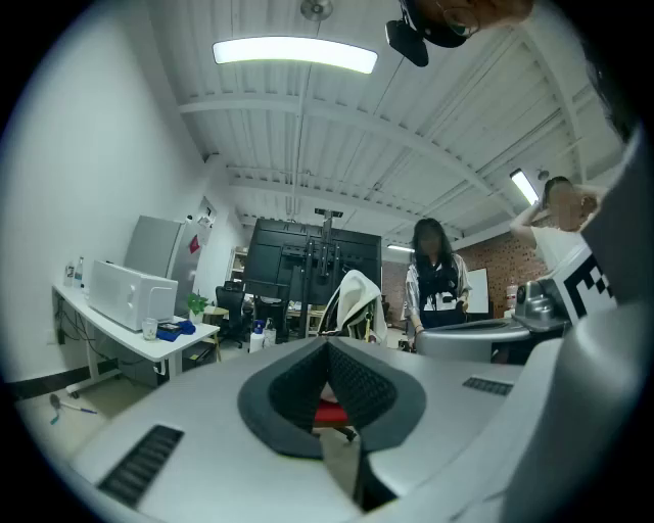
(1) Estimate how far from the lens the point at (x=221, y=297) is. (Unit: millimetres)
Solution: 2471 millimetres
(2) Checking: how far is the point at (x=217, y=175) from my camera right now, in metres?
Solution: 1.989 metres
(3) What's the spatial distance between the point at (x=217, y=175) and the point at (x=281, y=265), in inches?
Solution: 82.9 inches
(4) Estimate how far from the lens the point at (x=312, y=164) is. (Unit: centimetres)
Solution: 224.8 centimetres
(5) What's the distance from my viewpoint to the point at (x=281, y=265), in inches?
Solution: 50.6 inches
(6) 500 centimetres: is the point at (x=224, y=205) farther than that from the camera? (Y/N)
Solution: N
